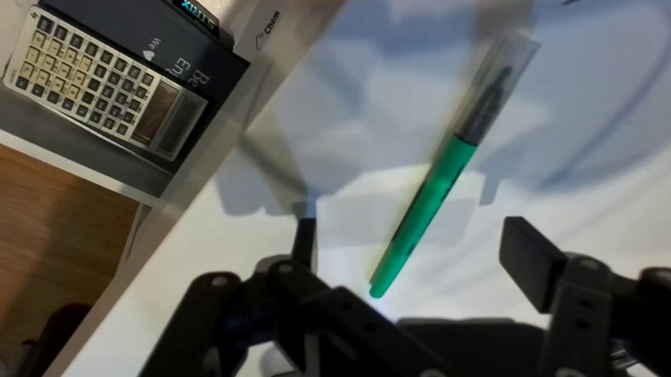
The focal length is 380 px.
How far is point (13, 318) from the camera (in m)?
1.103
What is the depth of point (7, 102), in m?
0.316
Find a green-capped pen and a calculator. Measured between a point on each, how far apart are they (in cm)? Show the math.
Green-capped pen: at (469, 135), depth ≈ 15.1 cm
Calculator: at (68, 71), depth ≈ 30.1 cm
Gap across the image ≈ 27.2 cm
Depth gap = 30.1 - 15.1 = 15.0 cm
Total distance = √(gap across the image² + depth gap²) = √(27.2² + 15.0²) = 31.1 cm
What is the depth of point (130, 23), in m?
0.302
